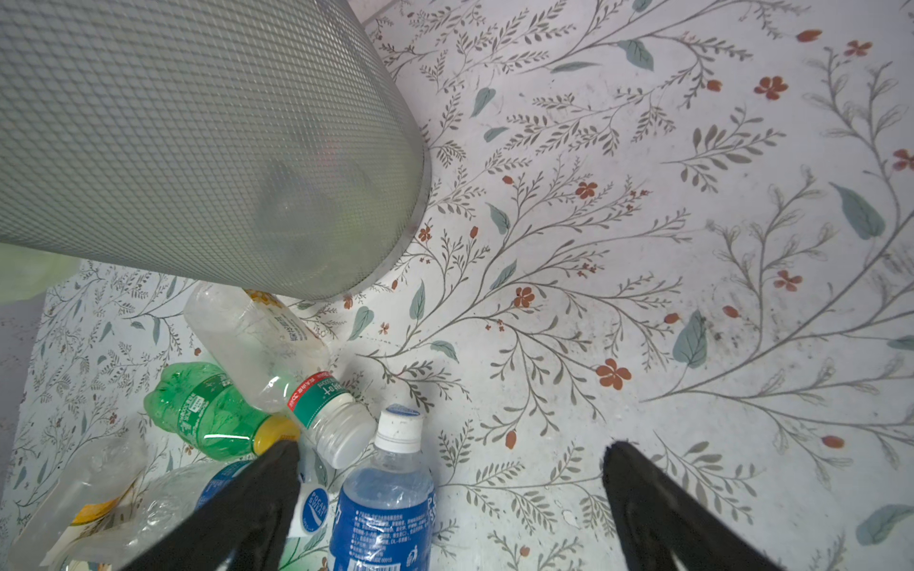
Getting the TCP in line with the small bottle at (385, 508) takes 0.039 meters left and 0.111 meters down.
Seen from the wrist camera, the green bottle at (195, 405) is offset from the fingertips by 0.213 meters left.
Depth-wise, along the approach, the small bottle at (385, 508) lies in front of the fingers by 0.050 meters.
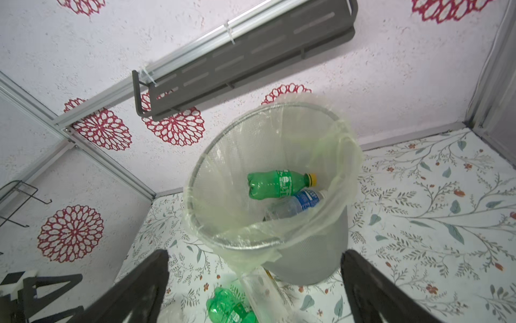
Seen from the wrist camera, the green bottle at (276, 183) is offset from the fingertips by 0.051 meters right.
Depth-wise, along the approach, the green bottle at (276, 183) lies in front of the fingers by 0.278 meters.
